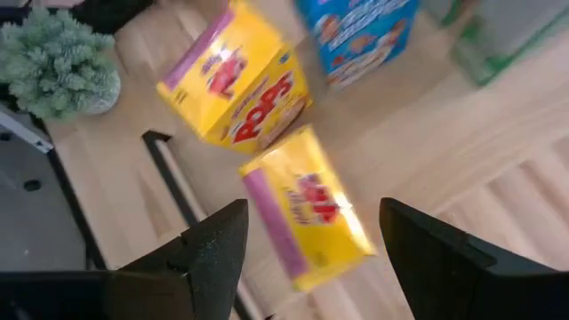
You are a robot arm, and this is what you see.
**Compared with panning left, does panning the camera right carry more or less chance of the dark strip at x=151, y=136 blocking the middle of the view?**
less

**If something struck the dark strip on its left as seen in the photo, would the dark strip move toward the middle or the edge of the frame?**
the middle

